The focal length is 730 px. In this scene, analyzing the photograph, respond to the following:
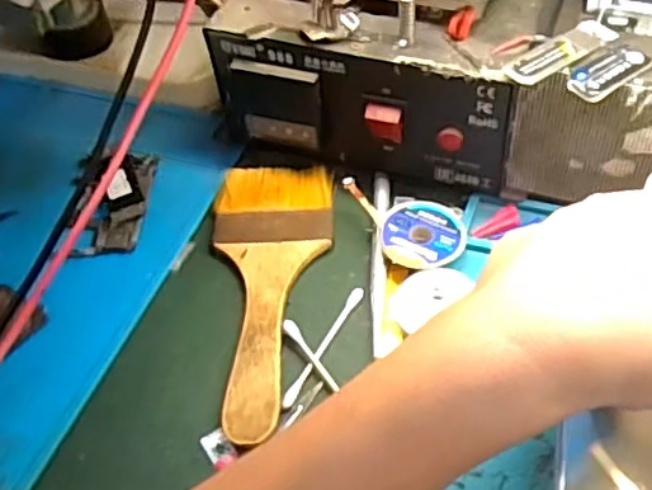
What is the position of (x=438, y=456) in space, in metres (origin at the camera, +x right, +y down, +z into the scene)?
(0.030, 0.055, 0.188)

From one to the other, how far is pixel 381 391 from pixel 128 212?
0.838 feet

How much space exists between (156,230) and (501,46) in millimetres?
206

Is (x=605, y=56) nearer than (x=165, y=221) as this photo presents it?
Yes

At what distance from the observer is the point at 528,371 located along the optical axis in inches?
7.30

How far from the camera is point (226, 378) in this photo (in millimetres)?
345

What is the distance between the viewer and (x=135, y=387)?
1.143ft

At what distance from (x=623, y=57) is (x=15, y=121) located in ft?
1.210

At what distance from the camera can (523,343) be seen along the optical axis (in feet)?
0.613

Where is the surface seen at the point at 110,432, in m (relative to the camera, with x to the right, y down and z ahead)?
(-0.091, 0.082, 0.337)

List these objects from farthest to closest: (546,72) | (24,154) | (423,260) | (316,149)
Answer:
(24,154), (316,149), (423,260), (546,72)

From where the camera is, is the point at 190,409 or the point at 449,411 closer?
the point at 449,411

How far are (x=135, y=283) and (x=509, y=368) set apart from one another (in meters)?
0.247

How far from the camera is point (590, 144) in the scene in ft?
1.156

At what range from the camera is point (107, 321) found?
0.373 metres

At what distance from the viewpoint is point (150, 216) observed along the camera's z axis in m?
0.415

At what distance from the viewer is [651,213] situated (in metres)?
0.250

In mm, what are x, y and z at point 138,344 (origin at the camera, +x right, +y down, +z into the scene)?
(-86, 47, 365)

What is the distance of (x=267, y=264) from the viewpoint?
1.256 feet

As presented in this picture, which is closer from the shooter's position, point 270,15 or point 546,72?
point 546,72

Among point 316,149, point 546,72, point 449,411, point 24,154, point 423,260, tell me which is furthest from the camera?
point 24,154

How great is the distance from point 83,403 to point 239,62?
0.590 ft

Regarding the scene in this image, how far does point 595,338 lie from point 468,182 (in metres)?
0.210
